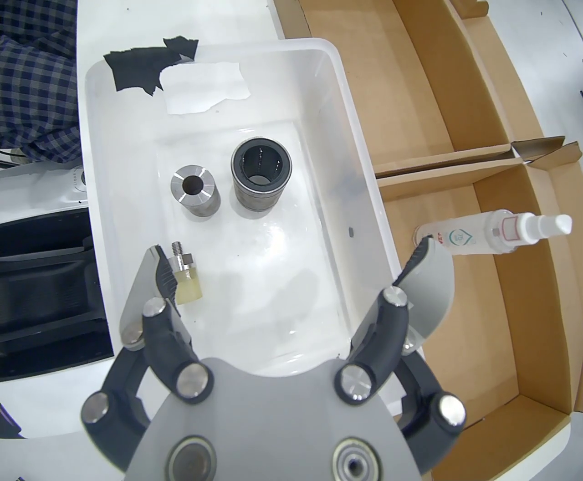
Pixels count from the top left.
Question: Q: distance between the threaded steel stud at [185, 278] and the black-lined cylindrical bearing sleeve at [261, 176] in centimetres?
Answer: Roughly 13.3 centimetres.

Question: Estimate the camera's range to the threaded steel stud at [185, 278]. I need it in centimetres.
Answer: Maybe 20.7 centimetres.

Question: What's the depth to the black-lined cylindrical bearing sleeve at [261, 176] in centimetres?
Answer: I'd estimate 24.5 centimetres.

